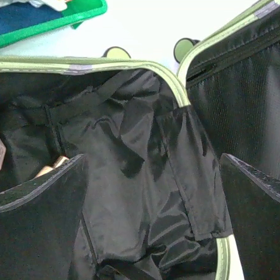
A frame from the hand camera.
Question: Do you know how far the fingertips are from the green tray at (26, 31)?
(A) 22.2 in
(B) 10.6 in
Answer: B

